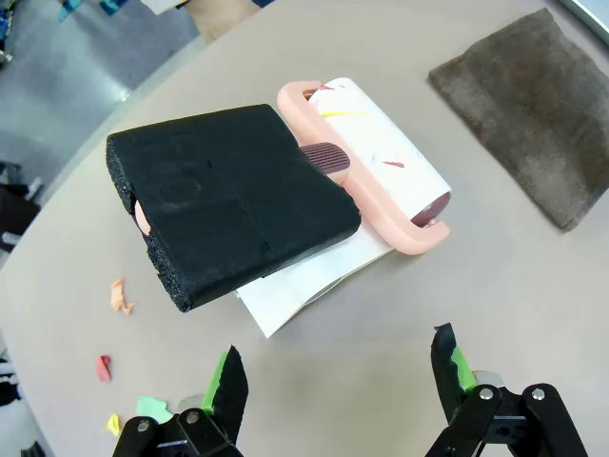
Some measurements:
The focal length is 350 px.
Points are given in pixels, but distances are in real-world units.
From the point at (116, 313) to the point at (367, 81) it is 11.6 in.
In this image, the point at (367, 81) is behind the point at (431, 213) by roughly 2.7 in.
Out of the point at (275, 212) and the point at (368, 170), closest to the camera is the point at (275, 212).
From where the picture was taken, the point at (538, 181) is about 8.6 in away.
